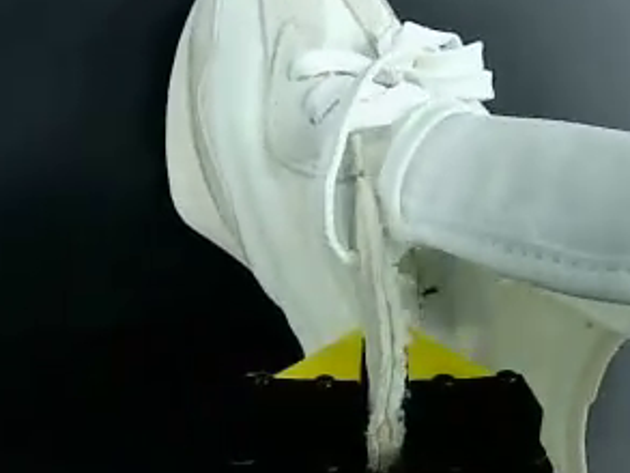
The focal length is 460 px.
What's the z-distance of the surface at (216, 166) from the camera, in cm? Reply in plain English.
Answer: The surface at (216, 166) appears at a camera distance of 14.0 centimeters.
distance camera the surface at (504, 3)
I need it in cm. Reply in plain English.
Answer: The surface at (504, 3) appears at a camera distance of 28.6 centimeters.
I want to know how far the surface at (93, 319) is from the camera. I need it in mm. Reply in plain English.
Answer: The surface at (93, 319) lies at roughly 157 millimeters from the camera.
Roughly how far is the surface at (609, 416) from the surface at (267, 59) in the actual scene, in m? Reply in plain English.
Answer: The real-world distance between the surface at (609, 416) and the surface at (267, 59) is approximately 0.303 meters.
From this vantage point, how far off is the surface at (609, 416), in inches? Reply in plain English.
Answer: Along the camera's viewing axis, the surface at (609, 416) is 9.8 inches out.
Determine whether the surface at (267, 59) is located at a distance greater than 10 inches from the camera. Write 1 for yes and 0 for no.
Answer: 0
